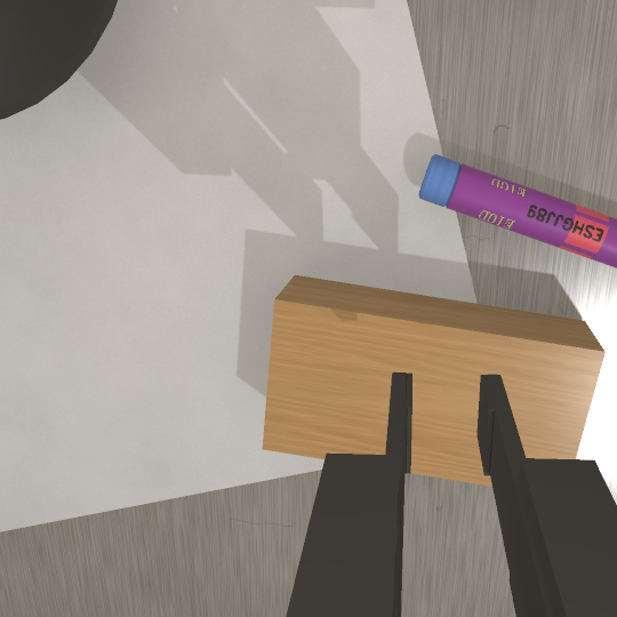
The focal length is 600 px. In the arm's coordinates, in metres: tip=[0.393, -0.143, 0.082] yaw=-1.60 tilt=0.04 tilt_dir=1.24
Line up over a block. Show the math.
Block: at (447, 360)
Spot straight below the gripper: (444, 353)
Gap right in the picture ≈ 0.001 m
Gap up in the picture ≈ -0.002 m
Picture right, in the arm's axes = (cos(yaw), sin(yaw)) = (cos(-1.60), sin(-1.60)) = (-0.029, -1.000)
Picture up, in the arm's axes = (-sin(yaw), cos(yaw)) = (1.000, -0.029)
Move = gap right × picture right + gap up × picture up = 0.001 × (-0.029, -1.000) + (-0.002) × (1.000, -0.029) = (-0.002, -0.001) m
Goal = tip + move = (0.393, -0.143) + (-0.002, -0.001) = (0.391, -0.144) m
Distance to move = √((-0.002)² + (-0.001)²) = 0.002 m
Lined up already (within 0.02 m)? 0.002 < 0.02, so yes
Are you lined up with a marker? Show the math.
Marker: at (549, 219)
Spot straight below the gripper: (444, 353)
Gap right in the picture ≈ 0.032 m
Gap up in the picture ≈ 0.043 m
Picture right, in the arm's axes = (cos(yaw), sin(yaw)) = (cos(-1.60), sin(-1.60)) = (-0.029, -1.000)
Picture up, in the arm's axes = (-sin(yaw), cos(yaw)) = (1.000, -0.029)
Move = gap right × picture right + gap up × picture up = 0.032 × (-0.029, -1.000) + 0.043 × (1.000, -0.029) = (0.042, -0.033) m
Goal = tip + move = (0.393, -0.143) + (0.042, -0.033) = (0.435, -0.176) m
Distance to move = √(0.042² + (-0.033)²) = 0.053 m
Lined up (within 0.02 m)? 0.053 ≥ 0.02, so no
